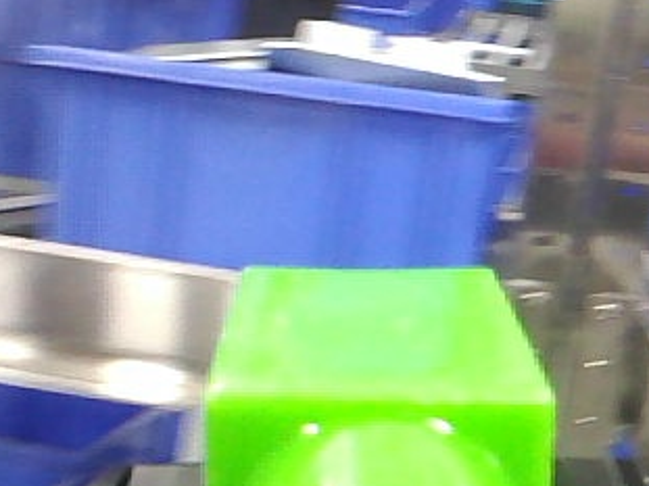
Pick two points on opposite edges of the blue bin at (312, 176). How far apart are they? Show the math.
Physical size ≈ 34.4 cm
Edges: (61, 147), (500, 199)
Apparent size = √((500 - 61)² + (199 - 147)²) = 442 px
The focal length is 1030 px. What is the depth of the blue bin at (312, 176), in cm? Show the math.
Depth = focal length × physical size / apparent size = 1030 × 34.4 / 442 = 80.2 cm
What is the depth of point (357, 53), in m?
0.942
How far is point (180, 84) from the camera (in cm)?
76.0
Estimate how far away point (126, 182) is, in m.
0.798
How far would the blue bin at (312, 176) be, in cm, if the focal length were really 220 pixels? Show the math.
Depth = focal length × physical size / apparent size = 220 × 34.4 / 442 = 17.1 cm
